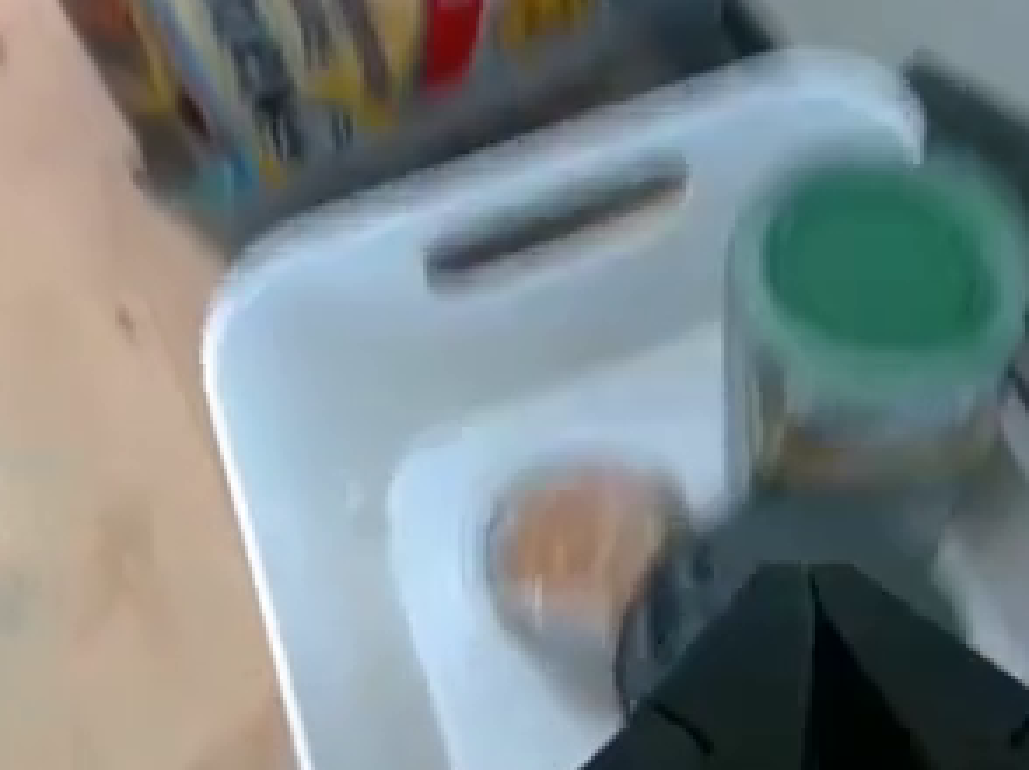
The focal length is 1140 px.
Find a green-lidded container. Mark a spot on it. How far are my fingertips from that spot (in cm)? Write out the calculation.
Where the fingertips would meet: pixel (800, 609), depth ≈ 10.9 cm
Green-lidded container: pixel (883, 250), depth ≈ 16.9 cm
Ahead = object depth − fingertip depth = 16.9 − 10.9 = 6.0 cm
Right of the fingertips ≈ 1.8 cm
Down from the fingertips ≈ -4.3 cm
Straight-line distance = √(ahead² + right² + down²) = √(6.0² + 1.8² + (-4.3)²) = 7.6 cm
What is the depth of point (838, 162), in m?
0.176
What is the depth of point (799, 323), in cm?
16.5
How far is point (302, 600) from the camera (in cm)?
19.1
